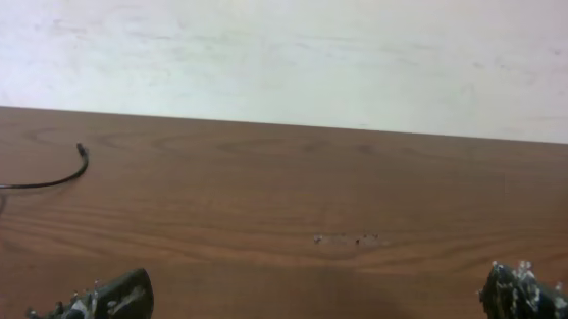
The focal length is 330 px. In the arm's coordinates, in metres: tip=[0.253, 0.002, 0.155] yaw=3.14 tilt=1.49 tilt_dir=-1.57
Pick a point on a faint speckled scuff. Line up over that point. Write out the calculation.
Faint speckled scuff: pixel (344, 240)
Spot straight below the gripper: below the image
Gap right in the image: about 0.041 m
Gap up in the image: about 0.218 m
Image right, in the arm's axes = (cos(yaw), sin(yaw)) = (cos(3.14), sin(3.14)) = (-1.000, 0.002)
Image up, in the arm's axes = (-sin(yaw), cos(yaw)) = (-0.002, -1.000)
Move = gap right * image right + gap up * image up = 0.041 * (-1.000, 0.002) + 0.218 * (-0.002, -1.000) = (-0.041, -0.218) m
Goal = tip + move = (0.253, 0.002) + (-0.041, -0.218) = (0.212, -0.216) m
Length of the move = sqrt((-0.041)^2 + (-0.218)^2) = 0.222 m
Lined up before the move (within 0.02 m)? 0.222 >= 0.02, so no
